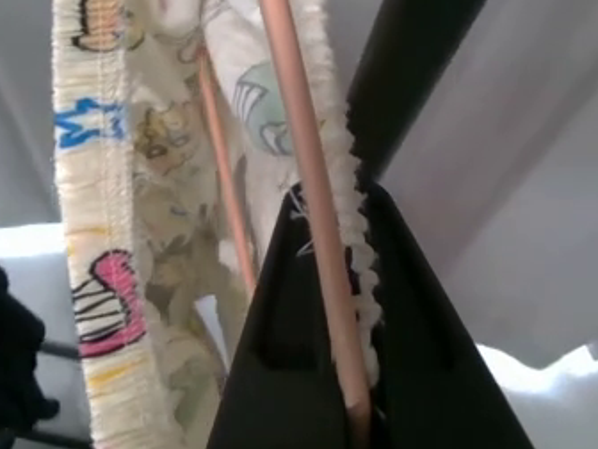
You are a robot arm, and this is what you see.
how far is it the point at <552, 195> to the point at <481, 280>
(Unit: inches)
Answer: 10.1 in or so.
how far is it the point at <533, 77> to the point at <29, 216>
(Unit: inches)
Answer: 36.1 in or so.
how far is it the point at <2, 113> to the point at <588, 146>
(Unit: inches)
Answer: 29.0 in or so.
For this image, determine the depth of the point at <588, 146>. (Unit: inches)
Answer: It's about 21.6 in away.
Of the point at <29, 216> and the point at <552, 195>, which is a longer way from the camera?
Answer: Looks like the point at <29, 216>.
Along the viewing direction, how far away is the point at <533, 77> (inches)?
Answer: The point at <533, 77> sits about 19.2 in away.
Does the point at <481, 280> appear closer to the camera than the point at <582, 412> in this picture? Answer yes or no.
Answer: yes
